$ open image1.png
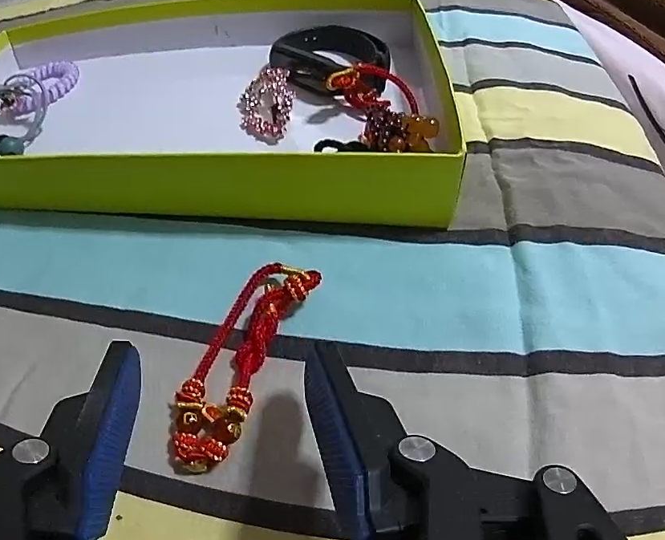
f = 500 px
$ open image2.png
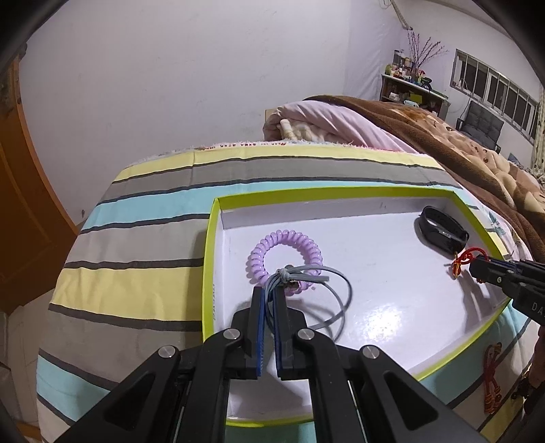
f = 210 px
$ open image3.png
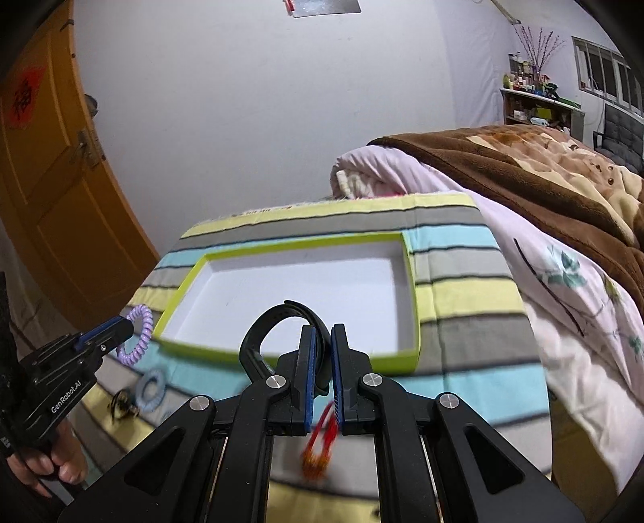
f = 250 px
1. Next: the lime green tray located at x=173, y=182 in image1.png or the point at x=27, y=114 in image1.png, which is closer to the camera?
the lime green tray located at x=173, y=182 in image1.png
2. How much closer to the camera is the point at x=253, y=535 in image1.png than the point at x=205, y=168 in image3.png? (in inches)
39.8 inches
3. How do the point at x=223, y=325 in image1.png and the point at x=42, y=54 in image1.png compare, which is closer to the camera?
the point at x=223, y=325 in image1.png
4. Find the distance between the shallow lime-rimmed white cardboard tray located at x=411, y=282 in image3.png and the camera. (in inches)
8.8 inches
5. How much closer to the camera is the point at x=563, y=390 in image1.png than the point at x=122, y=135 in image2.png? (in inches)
24.3 inches
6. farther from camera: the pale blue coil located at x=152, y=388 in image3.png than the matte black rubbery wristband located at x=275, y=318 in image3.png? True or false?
true
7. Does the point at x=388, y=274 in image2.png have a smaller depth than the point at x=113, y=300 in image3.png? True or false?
true
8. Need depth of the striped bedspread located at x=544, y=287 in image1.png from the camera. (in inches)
6.4 inches
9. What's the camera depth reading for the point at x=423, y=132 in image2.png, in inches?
17.3 inches
